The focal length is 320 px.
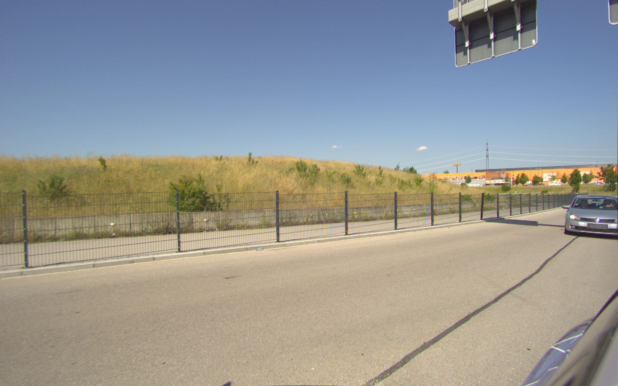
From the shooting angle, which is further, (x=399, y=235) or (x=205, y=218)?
(x=205, y=218)

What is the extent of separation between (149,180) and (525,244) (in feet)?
54.7

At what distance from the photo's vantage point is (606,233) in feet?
35.5

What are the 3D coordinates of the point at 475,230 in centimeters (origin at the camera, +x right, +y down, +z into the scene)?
(635, 148, 1191)

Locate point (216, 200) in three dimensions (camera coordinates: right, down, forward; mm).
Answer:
(-4321, 543, 15659)

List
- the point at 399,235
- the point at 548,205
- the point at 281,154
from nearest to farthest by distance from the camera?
the point at 399,235
the point at 548,205
the point at 281,154

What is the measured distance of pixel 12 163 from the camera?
1804 cm

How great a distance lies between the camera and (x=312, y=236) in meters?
9.72

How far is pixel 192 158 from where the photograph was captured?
24343 millimetres

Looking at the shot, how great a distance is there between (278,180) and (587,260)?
1739cm

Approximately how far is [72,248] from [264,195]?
11.2 m

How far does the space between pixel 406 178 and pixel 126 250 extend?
33.4 m

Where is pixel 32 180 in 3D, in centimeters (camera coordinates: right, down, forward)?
(-1208, -38, 1421)

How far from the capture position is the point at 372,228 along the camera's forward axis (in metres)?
12.5

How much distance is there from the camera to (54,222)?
32.6 feet

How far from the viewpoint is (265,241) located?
8393 millimetres

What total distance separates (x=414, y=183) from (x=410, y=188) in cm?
532

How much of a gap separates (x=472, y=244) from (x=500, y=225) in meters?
6.73

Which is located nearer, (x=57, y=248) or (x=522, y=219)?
(x=57, y=248)

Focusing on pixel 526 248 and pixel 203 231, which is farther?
pixel 203 231

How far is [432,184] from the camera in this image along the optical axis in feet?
116

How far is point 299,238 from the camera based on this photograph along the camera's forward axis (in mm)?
9065

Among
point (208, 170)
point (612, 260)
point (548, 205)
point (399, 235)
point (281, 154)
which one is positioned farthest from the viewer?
point (281, 154)
